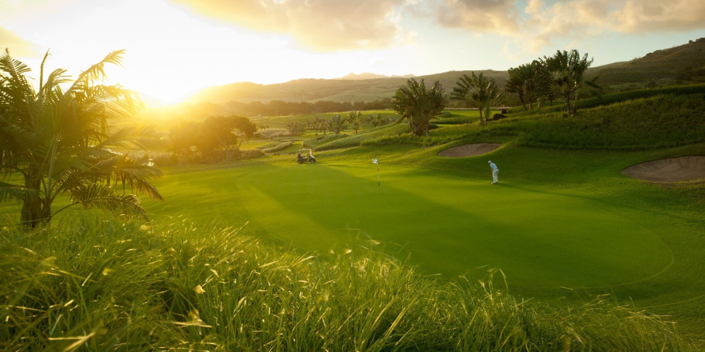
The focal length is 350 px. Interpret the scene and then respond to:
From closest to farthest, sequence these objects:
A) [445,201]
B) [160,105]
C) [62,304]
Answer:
[62,304], [160,105], [445,201]

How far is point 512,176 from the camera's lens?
20234 mm

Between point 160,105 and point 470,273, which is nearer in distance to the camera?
point 470,273

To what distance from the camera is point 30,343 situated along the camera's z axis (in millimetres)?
2539

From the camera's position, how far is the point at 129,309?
135 inches

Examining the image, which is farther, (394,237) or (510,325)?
(394,237)

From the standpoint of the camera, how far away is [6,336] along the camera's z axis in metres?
2.80

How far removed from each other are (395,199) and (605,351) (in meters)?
11.5

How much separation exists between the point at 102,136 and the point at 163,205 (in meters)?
6.58

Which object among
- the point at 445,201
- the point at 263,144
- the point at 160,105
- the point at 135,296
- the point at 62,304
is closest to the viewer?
the point at 62,304

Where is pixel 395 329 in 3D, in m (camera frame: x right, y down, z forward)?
(0.42, 1.50, 3.39)

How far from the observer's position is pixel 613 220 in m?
11.0

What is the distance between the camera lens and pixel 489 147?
2806 cm

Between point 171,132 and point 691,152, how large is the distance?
177ft

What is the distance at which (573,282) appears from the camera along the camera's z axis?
7168mm

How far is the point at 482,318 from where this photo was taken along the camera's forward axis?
3.70 metres

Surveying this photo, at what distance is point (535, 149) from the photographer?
969 inches

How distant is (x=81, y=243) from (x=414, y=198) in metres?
12.0

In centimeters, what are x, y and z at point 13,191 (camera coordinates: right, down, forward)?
(-739, 33, 756)

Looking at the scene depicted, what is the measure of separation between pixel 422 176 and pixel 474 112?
58.3 metres

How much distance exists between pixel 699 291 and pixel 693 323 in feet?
4.73

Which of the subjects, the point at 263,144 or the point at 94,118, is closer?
the point at 94,118

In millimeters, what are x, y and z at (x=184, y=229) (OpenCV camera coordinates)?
(-3321, 1062, 6844)
